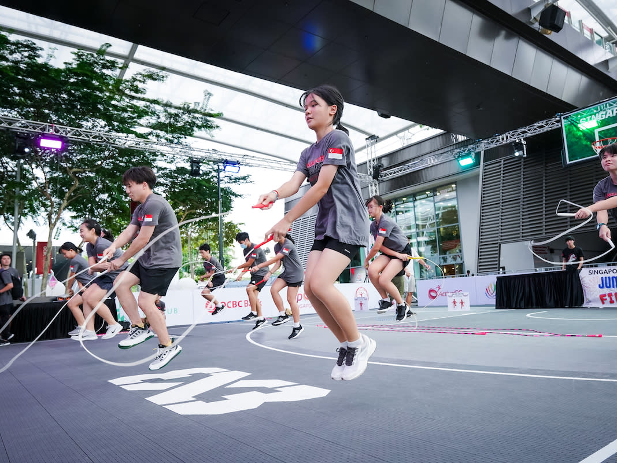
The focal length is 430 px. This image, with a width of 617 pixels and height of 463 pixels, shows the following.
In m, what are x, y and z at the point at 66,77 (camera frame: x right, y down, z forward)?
(-8.75, -5.55, 15.99)

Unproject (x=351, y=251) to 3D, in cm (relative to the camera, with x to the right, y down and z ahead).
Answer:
(28, 13, 282)

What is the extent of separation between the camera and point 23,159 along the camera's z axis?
1599 centimetres

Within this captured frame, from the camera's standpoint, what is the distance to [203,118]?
66.0ft

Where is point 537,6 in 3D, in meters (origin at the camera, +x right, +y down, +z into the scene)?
(6.15, -6.03, 11.43)

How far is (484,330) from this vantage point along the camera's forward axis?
6836 mm

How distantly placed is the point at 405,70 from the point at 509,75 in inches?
123

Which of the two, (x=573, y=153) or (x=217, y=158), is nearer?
(x=573, y=153)

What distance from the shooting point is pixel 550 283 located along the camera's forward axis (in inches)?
467

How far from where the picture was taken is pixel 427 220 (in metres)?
23.7

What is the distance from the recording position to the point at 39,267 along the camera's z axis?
1803 centimetres

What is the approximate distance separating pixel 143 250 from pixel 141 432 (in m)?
1.72

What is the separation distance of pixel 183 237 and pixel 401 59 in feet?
59.1

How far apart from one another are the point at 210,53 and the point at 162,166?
9901 mm

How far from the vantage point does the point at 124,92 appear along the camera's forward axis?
17.8 m

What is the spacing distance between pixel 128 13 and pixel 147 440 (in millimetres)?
9329

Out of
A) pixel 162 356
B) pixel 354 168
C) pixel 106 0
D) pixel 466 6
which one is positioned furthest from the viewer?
pixel 466 6

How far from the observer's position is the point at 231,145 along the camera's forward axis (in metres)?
25.8

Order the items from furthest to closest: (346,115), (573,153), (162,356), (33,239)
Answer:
(346,115) → (33,239) → (573,153) → (162,356)

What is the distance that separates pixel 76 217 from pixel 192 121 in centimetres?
634

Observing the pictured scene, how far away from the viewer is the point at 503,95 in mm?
13367

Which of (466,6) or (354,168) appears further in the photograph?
(466,6)

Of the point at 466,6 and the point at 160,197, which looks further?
the point at 466,6
